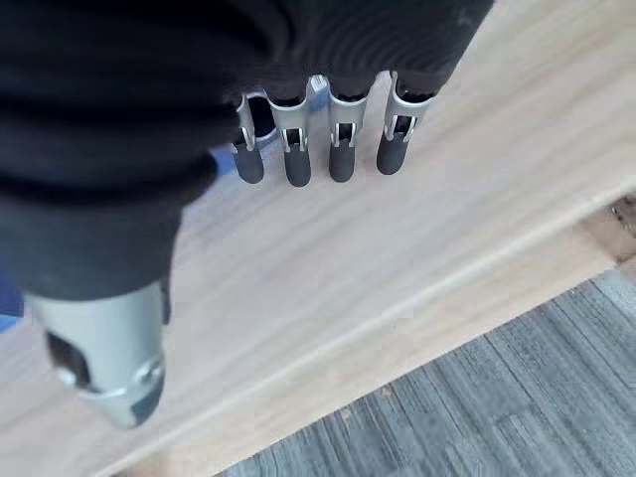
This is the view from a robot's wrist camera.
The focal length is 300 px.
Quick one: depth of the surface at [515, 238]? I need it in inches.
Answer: 5.0
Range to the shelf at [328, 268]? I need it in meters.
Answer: 0.159
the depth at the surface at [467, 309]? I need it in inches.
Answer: 18.7
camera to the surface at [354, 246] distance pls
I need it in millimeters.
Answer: 157
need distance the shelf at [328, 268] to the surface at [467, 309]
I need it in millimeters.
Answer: 404
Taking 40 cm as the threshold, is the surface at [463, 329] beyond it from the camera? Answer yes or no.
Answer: Yes.
